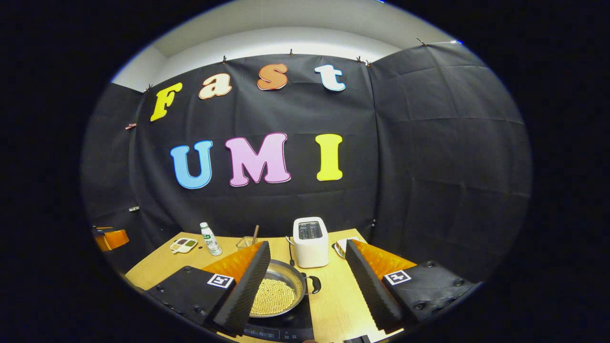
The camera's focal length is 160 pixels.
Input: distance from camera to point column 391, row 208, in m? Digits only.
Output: 0.835
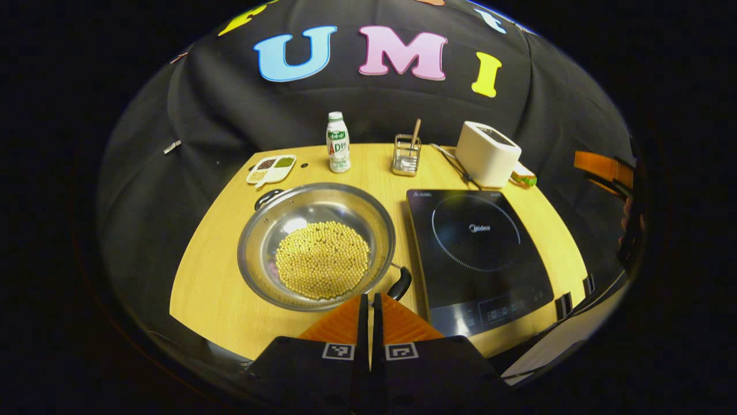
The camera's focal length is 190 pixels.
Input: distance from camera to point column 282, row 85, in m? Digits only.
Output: 0.491
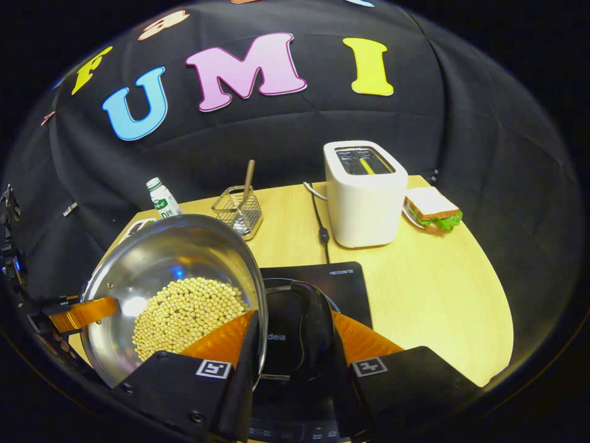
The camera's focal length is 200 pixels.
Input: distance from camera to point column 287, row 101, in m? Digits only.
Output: 0.527
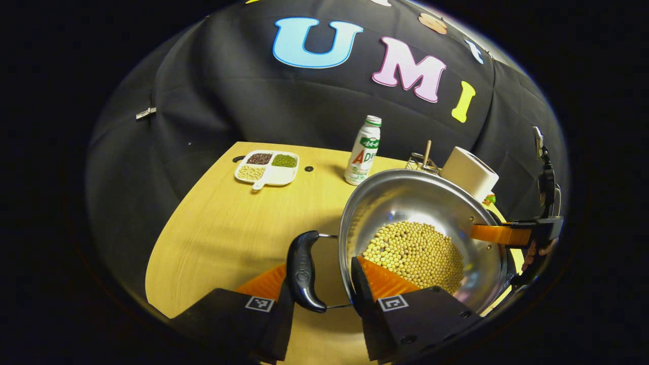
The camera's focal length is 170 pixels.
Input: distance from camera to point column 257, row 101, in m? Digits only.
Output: 0.474
